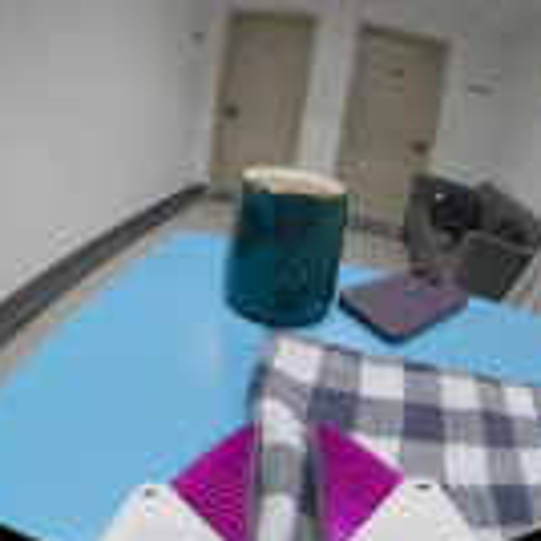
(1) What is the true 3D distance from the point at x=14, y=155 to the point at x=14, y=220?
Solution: 0.36 meters
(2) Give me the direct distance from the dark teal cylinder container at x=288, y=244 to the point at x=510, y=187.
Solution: 3.14 meters
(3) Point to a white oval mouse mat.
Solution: white oval mouse mat not found
